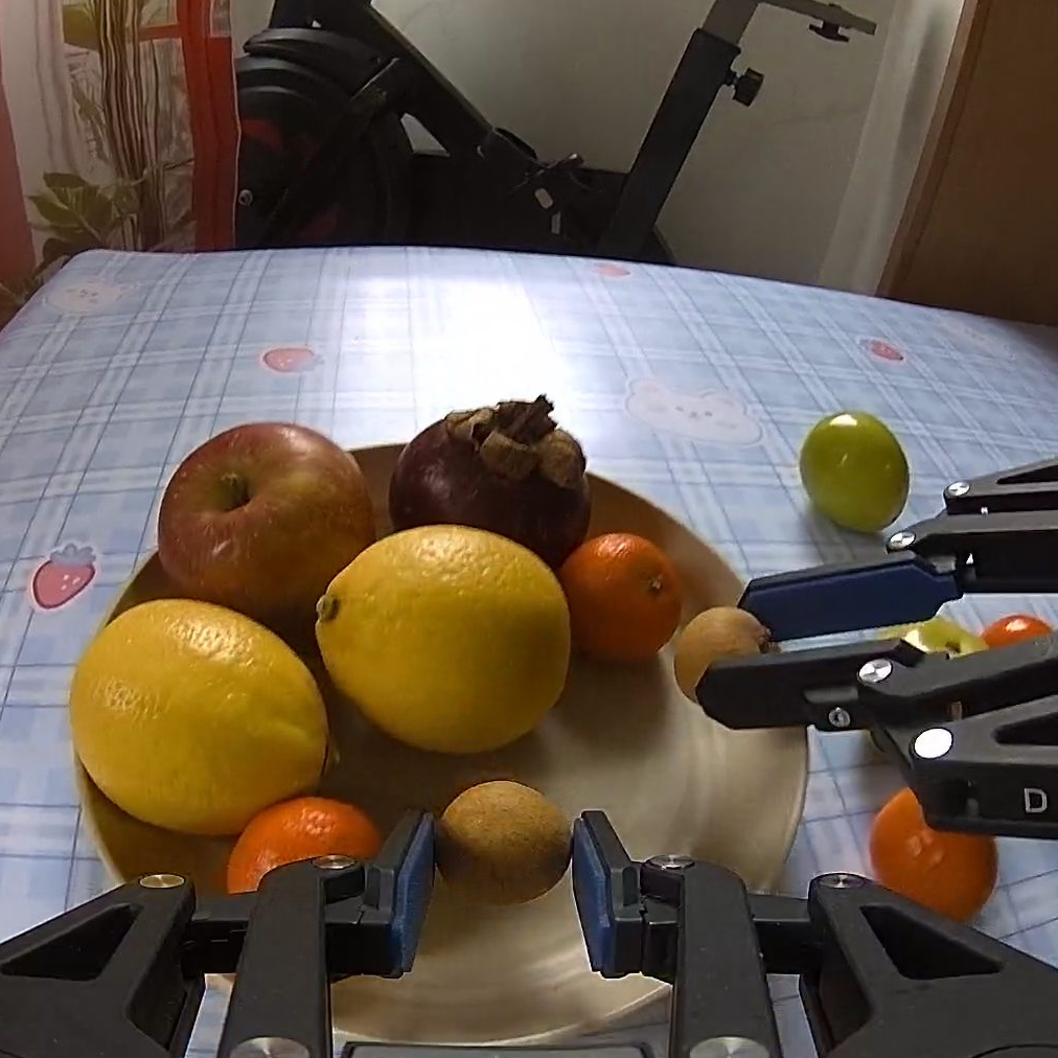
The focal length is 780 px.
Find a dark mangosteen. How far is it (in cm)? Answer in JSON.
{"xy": [489, 479], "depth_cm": 21.3}
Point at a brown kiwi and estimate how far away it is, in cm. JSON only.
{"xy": [502, 842], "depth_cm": 14.1}
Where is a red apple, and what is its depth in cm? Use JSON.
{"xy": [259, 521], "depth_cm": 18.7}
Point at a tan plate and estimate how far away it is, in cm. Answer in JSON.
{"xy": [683, 772], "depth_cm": 21.2}
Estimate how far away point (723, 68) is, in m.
0.750
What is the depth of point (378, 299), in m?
0.392
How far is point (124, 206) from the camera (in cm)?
76.4
